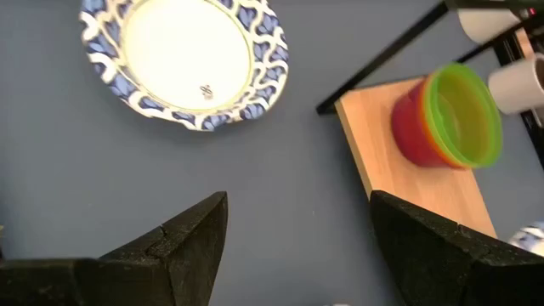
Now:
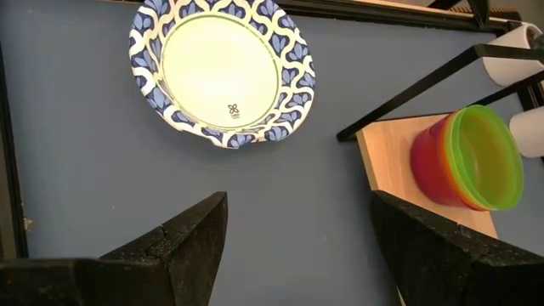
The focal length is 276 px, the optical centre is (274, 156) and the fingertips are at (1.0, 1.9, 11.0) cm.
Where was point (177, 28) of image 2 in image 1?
[136, 8]
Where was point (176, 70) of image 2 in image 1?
[139, 53]
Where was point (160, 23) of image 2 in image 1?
[113, 3]
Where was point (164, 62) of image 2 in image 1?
[125, 46]
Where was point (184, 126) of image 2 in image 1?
[153, 112]
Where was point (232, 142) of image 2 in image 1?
[206, 124]
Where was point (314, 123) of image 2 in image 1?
[290, 97]
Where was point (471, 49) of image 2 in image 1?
[440, 1]
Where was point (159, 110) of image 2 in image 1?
[124, 98]
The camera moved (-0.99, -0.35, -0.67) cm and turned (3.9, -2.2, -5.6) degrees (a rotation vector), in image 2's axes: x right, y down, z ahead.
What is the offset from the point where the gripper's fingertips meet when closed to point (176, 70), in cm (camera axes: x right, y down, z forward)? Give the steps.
Match in image 1: (139, 53)
Lens distortion: small
Corrected for the turn = (139, 53) rotated by (-3.9, 2.2, 5.6) degrees = (164, 64)
Parallax in x = 164 - 176 = -12 px
Pixels from centre = 164 - 274 = -110 px
Depth = (focal length × move right - pixels from centre × move ahead) / parallax = (276 × (-0.99) - (-110) × (-0.67)) / (-12) = (-273.24 - 73.7) / (-12) = -346.94 / (-12) = 28.9 cm
Right of the camera = (x - centre x) × depth / focal length = (176 - 274) × 28.9 / 276 = -10.3 cm
Down from the camera = (y - centre y) × depth / focal length = (70 - 156) × 28.9 / 276 = -9.0 cm
Offset = (right, down, depth) - fingertips = (-10.3, -9.0, 28.9) - (1.0, 1.9, 11.0) = (-11.3, -10.9, 17.9) cm
If I closed now, would that point be between the fingertips? no
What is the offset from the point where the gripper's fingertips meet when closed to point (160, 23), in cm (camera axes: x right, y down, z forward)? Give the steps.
Match in image 1: (113, 3)
Lens distortion: small
Corrected for the turn = (113, 3) rotated by (-3.9, 2.2, 5.6) degrees = (146, 16)
Parallax in x = 146 - 160 = -14 px
Pixels from centre = 146 - 274 = -128 px
Depth = (focal length × move right - pixels from centre × move ahead) / parallax = (276 × (-0.99) - (-128) × (-0.67)) / (-14) = (-273.24 - 85.76) / (-14) = -359 / (-14) = 25.6 cm
Right of the camera = (x - centre x) × depth / focal length = (160 - 274) × 25.6 / 276 = -10.6 cm
Down from the camera = (y - centre y) × depth / focal length = (23 - 156) × 25.6 / 276 = -12.3 cm
Offset = (right, down, depth) - fingertips = (-10.6, -12.3, 25.6) - (1.0, 1.9, 11.0) = (-11.6, -14.2, 14.6) cm
If I closed now, would that point be between the fingertips? no
